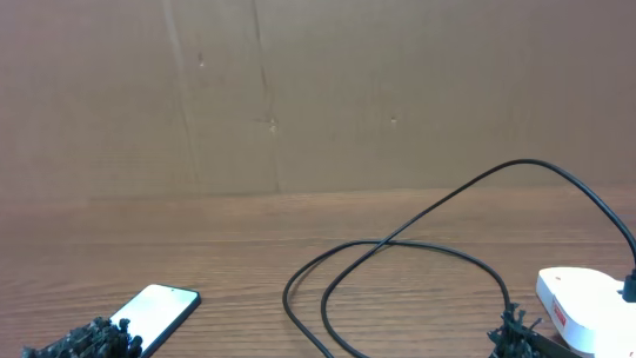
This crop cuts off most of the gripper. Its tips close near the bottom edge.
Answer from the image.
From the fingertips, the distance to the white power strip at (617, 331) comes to 0.277m.
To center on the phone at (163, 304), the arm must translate left.
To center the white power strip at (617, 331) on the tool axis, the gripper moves 0.212m right and 0.121m down.
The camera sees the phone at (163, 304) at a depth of 0.407m.
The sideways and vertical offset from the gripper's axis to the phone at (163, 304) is 0.161m left and 0.198m down.
